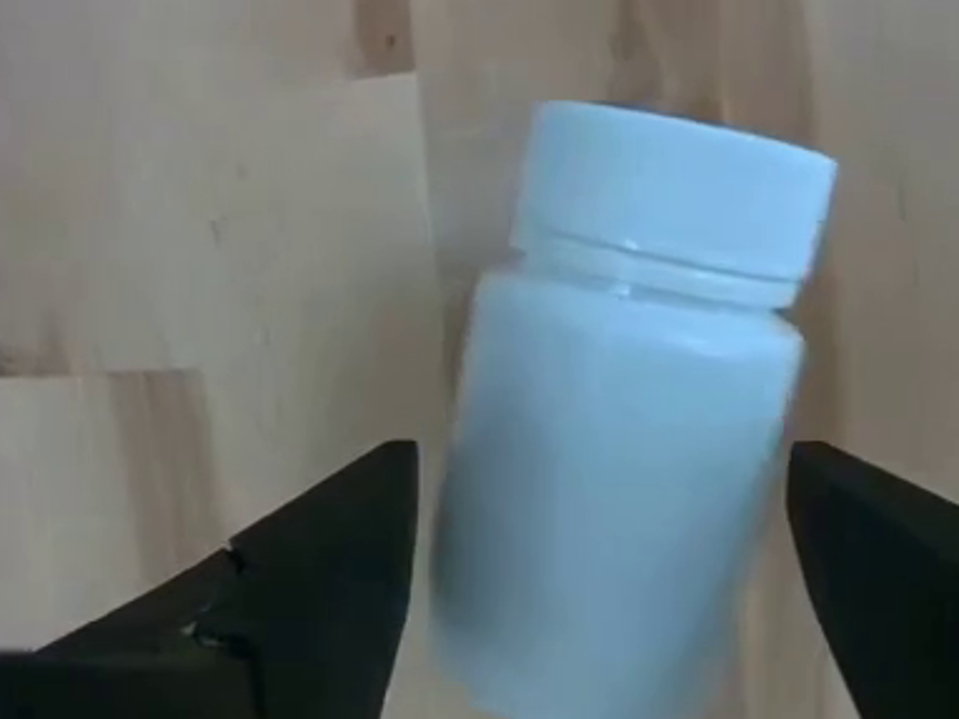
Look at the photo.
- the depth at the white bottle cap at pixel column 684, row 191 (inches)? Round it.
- 3 inches
